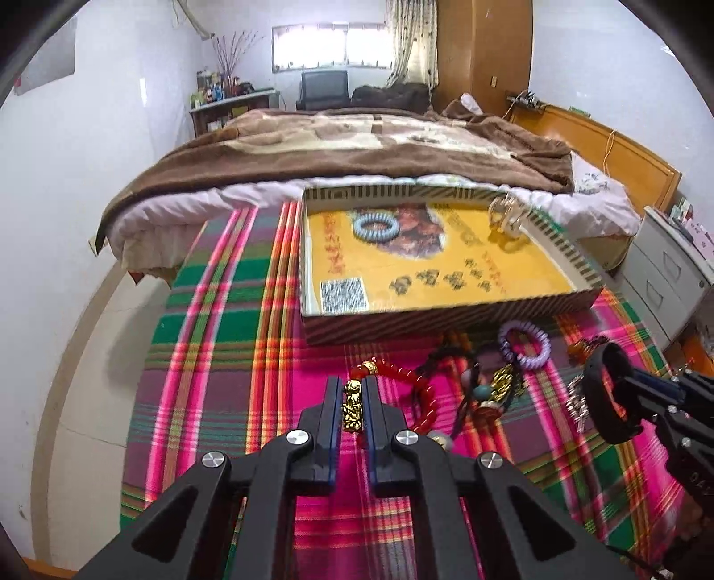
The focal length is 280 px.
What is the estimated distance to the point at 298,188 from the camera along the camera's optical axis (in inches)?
21.23

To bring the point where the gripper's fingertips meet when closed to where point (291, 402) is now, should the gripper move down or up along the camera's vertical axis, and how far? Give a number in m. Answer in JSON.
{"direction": "down", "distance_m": 0.026}

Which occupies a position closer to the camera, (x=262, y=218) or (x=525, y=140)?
(x=262, y=218)

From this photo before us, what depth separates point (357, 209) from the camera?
35.5cm

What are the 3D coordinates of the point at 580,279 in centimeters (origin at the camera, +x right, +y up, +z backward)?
(28.0, 4.1, -25.2)

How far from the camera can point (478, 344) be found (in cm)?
20.9

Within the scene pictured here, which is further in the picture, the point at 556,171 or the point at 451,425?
the point at 556,171

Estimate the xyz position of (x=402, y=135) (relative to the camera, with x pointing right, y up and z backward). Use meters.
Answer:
(0.201, 0.736, -0.963)

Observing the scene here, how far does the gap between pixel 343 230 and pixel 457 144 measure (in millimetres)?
981

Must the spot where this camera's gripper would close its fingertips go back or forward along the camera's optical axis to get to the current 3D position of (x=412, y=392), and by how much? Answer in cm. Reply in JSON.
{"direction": "forward", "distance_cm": 4.9}

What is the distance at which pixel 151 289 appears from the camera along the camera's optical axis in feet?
3.306

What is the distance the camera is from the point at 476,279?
0.258 metres

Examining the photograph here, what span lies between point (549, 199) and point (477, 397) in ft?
2.579

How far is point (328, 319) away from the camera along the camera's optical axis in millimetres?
185

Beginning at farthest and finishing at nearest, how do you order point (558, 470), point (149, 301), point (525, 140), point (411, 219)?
point (525, 140), point (149, 301), point (411, 219), point (558, 470)

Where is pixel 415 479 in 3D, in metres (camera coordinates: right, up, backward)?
(0.017, -0.047, -0.065)

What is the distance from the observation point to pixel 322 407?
0.098 m

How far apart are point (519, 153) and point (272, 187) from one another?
1.165m

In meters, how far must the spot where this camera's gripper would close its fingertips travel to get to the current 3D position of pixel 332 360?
0.071

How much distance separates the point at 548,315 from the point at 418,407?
0.176 metres

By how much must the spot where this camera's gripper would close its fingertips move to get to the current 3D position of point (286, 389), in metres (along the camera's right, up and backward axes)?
(-0.047, -0.019, -0.051)

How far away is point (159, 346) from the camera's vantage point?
20.0cm

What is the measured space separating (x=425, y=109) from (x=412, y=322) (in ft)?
8.424

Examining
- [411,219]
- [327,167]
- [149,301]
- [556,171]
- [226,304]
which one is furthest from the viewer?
[149,301]

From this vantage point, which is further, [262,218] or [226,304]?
[262,218]

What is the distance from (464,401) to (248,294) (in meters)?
0.207

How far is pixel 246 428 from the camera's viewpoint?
0.160 meters
